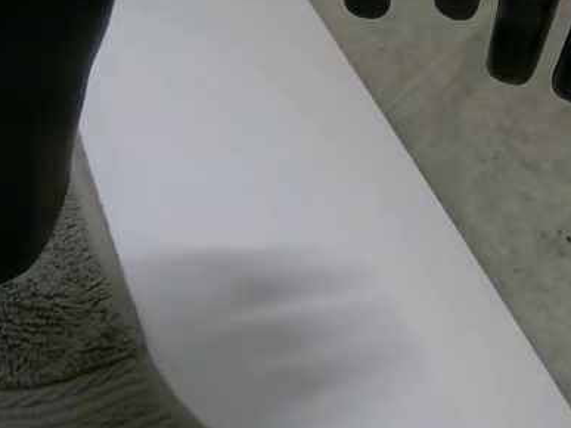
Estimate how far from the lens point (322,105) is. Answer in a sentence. I'd say 19.6 in.
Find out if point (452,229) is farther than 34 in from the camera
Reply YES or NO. NO
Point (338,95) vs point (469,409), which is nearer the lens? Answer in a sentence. Point (469,409) is nearer the lens.
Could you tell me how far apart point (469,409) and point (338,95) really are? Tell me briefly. Around 11.8 in.
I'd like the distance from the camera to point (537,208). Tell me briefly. 18.9 in or so.
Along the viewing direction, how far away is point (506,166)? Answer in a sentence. It's roughly 19.6 in from the lens.
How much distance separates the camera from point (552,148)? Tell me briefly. About 18.6 in from the camera.
